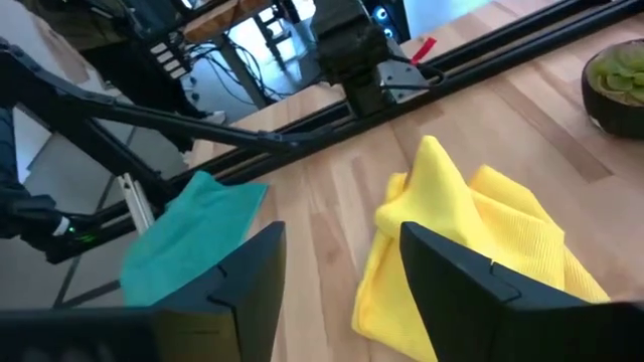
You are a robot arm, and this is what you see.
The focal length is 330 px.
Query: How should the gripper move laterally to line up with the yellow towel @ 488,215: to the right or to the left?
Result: Right
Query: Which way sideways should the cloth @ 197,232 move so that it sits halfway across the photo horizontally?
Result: Right
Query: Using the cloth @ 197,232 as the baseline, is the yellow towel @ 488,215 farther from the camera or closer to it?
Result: Closer
